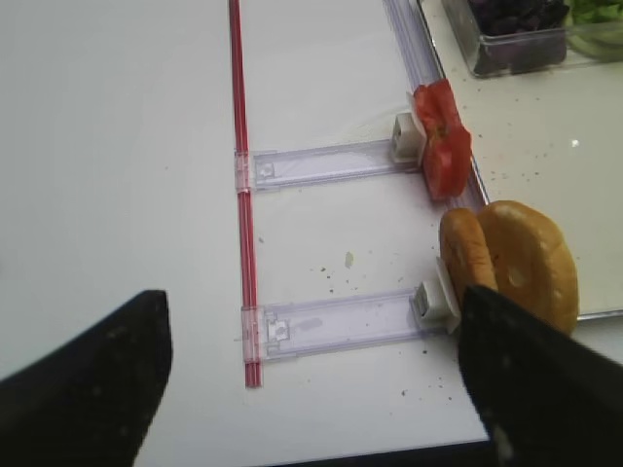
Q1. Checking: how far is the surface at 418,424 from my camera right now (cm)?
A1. 30.8 centimeters

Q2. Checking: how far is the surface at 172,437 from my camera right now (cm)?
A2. 31.1 centimeters

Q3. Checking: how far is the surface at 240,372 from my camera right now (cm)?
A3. 32.8 centimeters

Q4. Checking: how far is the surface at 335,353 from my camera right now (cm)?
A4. 33.1 centimeters

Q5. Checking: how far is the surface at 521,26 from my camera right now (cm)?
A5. 44.2 centimeters

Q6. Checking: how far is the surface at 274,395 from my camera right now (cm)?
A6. 32.0 centimeters

